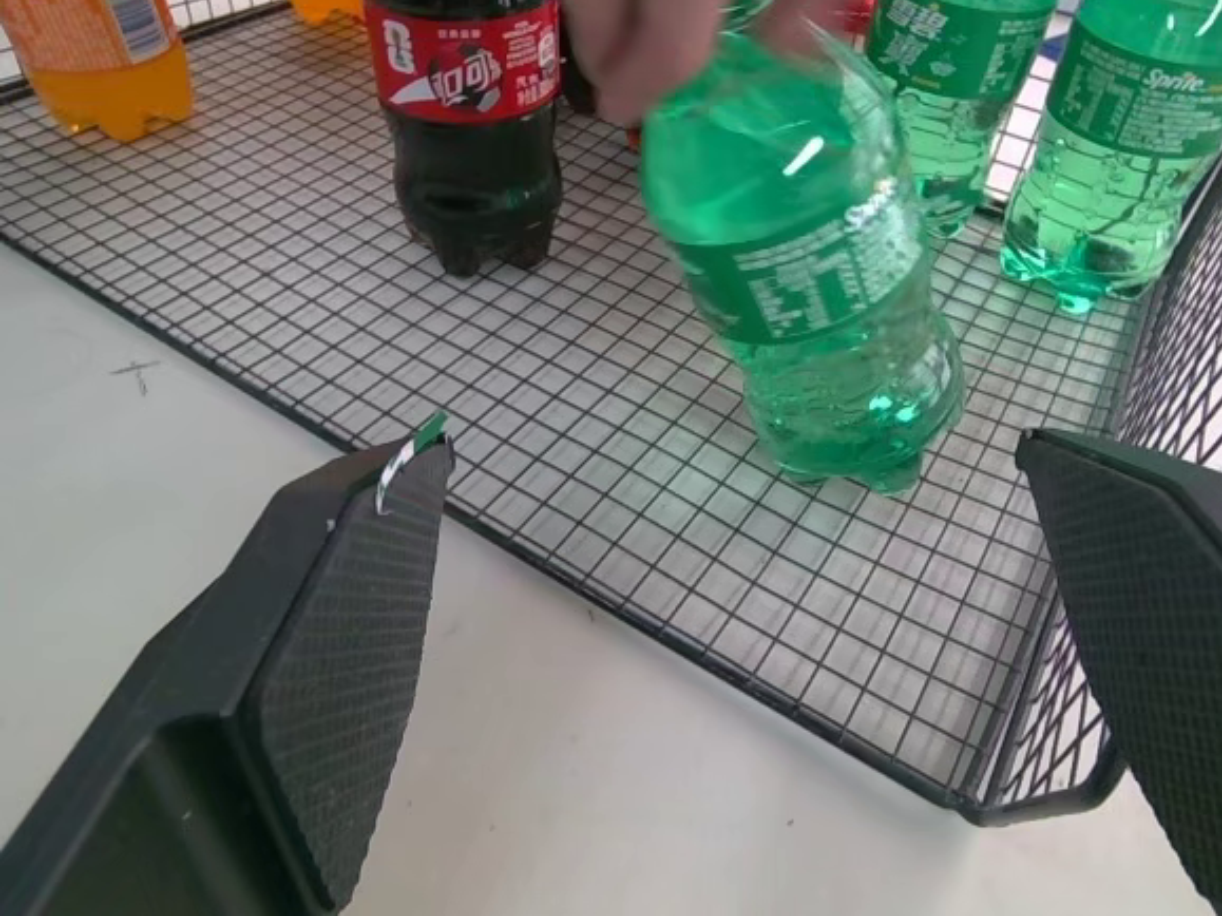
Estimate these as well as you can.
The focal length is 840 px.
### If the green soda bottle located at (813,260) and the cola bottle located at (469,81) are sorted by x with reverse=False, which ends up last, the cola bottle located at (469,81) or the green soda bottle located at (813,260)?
The green soda bottle.

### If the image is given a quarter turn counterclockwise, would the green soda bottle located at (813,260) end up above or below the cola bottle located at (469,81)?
Above.

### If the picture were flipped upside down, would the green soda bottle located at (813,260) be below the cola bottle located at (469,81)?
No.

